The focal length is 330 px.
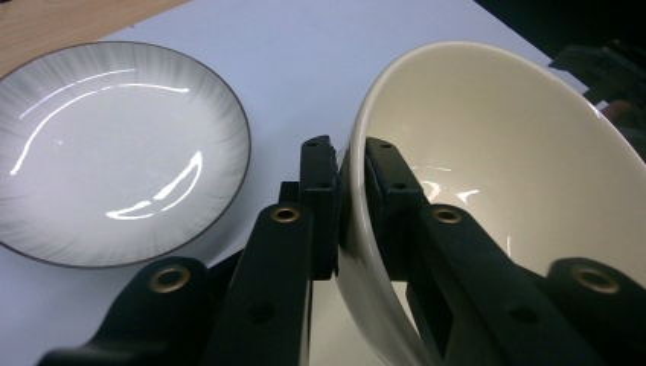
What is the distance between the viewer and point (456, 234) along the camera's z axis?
0.06 meters

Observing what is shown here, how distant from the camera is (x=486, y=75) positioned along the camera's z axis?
4.52 inches

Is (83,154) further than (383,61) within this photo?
No

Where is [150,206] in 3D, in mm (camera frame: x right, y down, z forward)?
(-127, 17, 242)

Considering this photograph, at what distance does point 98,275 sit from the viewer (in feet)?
0.72

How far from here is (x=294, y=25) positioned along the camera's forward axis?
0.36m

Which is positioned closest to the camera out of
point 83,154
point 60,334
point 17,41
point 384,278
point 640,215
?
point 384,278

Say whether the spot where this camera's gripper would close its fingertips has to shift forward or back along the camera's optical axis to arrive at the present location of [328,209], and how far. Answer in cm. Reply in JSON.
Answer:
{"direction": "back", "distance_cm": 3.6}

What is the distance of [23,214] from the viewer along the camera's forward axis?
0.698ft

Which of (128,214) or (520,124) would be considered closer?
(520,124)

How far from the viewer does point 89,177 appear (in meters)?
0.24

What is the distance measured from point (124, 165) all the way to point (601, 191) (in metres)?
0.28

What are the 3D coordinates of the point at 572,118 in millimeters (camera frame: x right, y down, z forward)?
(88, -23, 116)

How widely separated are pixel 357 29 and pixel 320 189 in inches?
14.35

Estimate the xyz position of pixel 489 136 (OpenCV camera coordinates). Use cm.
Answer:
(6.8, -1.9, 13.3)

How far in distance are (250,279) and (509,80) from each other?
0.11 meters

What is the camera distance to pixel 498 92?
4.73 inches

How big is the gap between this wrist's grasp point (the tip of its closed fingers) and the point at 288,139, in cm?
20.0

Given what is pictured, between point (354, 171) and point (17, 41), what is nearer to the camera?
point (354, 171)

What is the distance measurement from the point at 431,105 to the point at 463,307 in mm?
93

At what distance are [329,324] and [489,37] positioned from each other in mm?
422

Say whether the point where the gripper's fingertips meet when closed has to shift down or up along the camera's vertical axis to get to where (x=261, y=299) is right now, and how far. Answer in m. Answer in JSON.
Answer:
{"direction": "down", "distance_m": 0.021}

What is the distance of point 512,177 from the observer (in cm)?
13.7

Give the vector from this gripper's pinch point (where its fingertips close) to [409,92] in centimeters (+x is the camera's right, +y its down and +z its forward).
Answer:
(2.5, -2.7, 0.7)

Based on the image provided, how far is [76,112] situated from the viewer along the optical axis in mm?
255

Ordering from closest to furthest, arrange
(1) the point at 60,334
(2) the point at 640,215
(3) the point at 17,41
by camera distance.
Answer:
1. (2) the point at 640,215
2. (1) the point at 60,334
3. (3) the point at 17,41

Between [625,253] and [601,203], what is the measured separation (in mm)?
18
